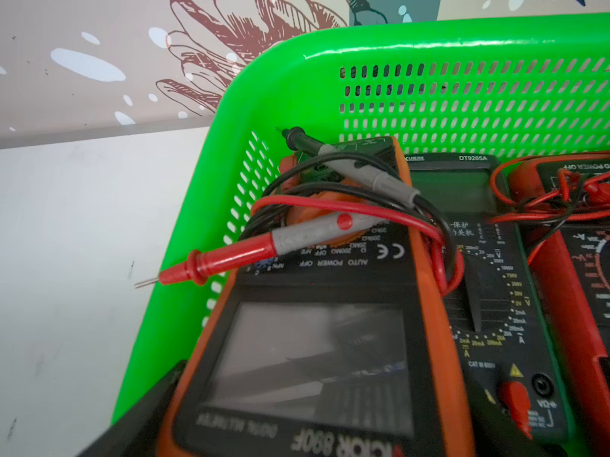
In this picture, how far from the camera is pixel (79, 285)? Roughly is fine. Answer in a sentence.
The depth at pixel (79, 285) is 22cm.

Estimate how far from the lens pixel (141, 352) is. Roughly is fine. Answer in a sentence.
Seen from the camera, pixel (141, 352) lies at a depth of 9cm.

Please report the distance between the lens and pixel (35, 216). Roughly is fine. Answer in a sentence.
The range from the camera to pixel (35, 216) is 26cm.

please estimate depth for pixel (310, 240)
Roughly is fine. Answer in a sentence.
The distance from the camera to pixel (310, 240) is 9cm.

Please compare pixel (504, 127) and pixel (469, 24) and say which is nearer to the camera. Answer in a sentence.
Comparing pixel (504, 127) and pixel (469, 24), the smaller distance from the camera belongs to pixel (469, 24).

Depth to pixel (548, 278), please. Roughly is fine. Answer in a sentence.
In camera coordinates, pixel (548, 278) has a depth of 15cm.

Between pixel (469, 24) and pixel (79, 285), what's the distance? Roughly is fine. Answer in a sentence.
Measured in 3D, the distance from pixel (469, 24) to pixel (79, 285) is 34cm.

